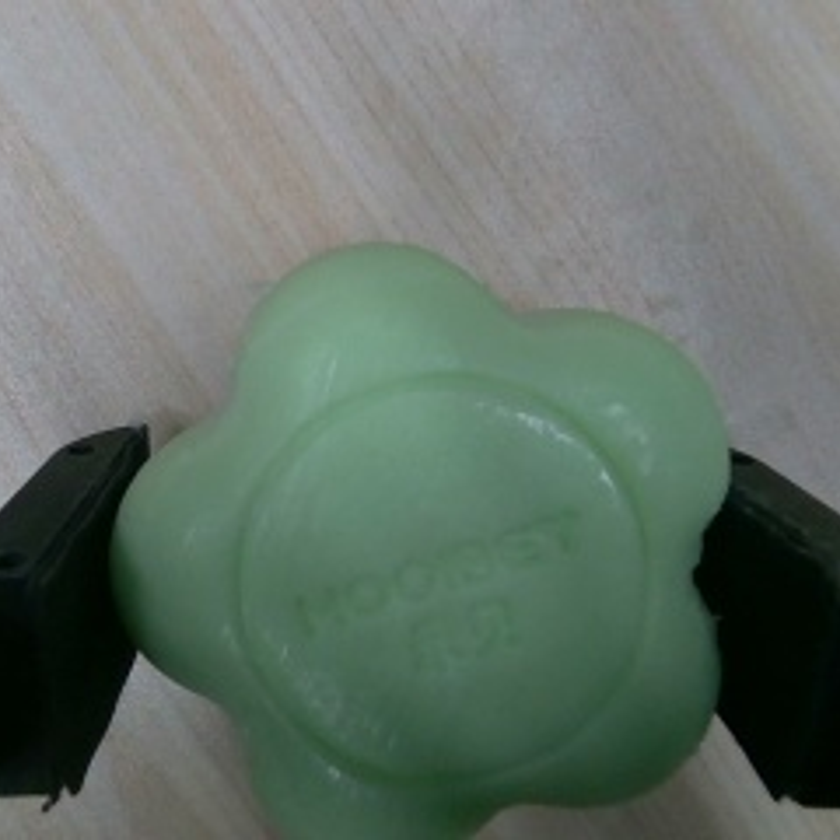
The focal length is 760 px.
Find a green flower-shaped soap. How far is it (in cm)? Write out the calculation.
Position in the image: (407, 540)
Opposite edges: (117, 542), (698, 542)
Size in pixels = 698 - 117 = 581 px
Physical size ≈ 5.0 cm
Depth = focal length × physical size / size in pixels = 760 × 5.0 / 581 = 6.5 cm
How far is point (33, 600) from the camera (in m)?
0.062
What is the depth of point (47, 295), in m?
0.104
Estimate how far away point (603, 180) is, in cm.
10.3
